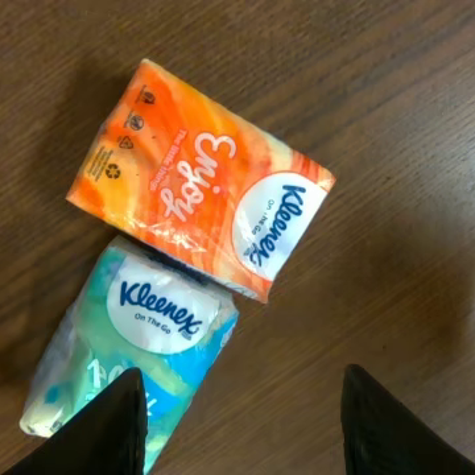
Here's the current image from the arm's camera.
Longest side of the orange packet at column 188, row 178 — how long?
7.4 cm
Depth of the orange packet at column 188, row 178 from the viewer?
13.7 cm
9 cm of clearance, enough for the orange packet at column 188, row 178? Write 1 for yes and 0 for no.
1
